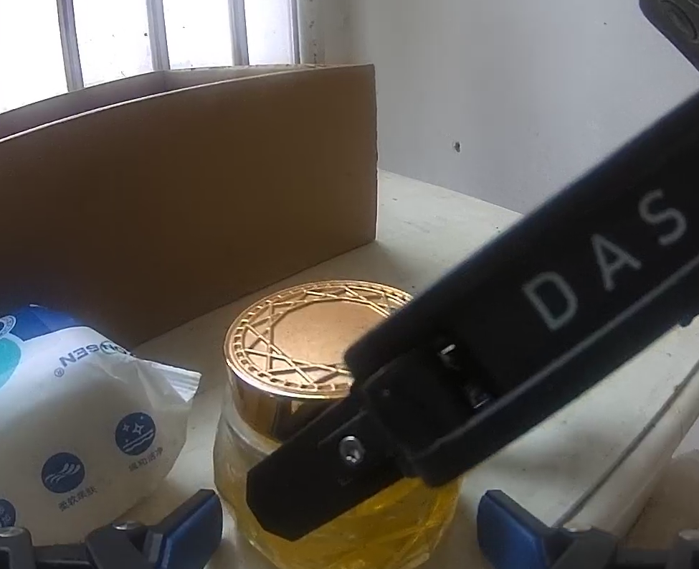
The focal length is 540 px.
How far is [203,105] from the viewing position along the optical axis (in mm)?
255

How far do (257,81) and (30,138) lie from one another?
11.9cm

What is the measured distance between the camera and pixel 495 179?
90.1 cm

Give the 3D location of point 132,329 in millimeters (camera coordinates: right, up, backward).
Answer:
(-112, -21, -268)

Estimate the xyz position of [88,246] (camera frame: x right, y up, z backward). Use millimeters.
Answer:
(-120, 21, -235)

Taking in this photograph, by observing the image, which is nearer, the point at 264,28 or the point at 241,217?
the point at 241,217

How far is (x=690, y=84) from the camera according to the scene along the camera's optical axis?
601mm

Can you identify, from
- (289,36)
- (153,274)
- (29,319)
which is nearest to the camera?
(29,319)

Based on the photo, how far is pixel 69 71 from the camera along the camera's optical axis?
70.2cm

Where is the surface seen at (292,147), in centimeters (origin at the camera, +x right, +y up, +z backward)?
(-3.1, 7.8, -30.3)

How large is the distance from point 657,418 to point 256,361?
21.3 centimetres

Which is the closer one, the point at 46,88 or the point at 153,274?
the point at 153,274

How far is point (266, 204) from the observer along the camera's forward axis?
0.302 m

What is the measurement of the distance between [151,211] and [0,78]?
63.5cm

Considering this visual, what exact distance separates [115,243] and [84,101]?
32.1cm

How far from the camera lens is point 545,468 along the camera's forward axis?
0.681 feet

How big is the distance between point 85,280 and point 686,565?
9.96 inches

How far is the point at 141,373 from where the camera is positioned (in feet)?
0.598

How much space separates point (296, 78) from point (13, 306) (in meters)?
0.185

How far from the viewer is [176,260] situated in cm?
27.4

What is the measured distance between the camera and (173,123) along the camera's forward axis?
0.810 ft

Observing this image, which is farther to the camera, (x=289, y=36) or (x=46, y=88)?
(x=289, y=36)

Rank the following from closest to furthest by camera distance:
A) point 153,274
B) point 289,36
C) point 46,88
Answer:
point 153,274
point 46,88
point 289,36
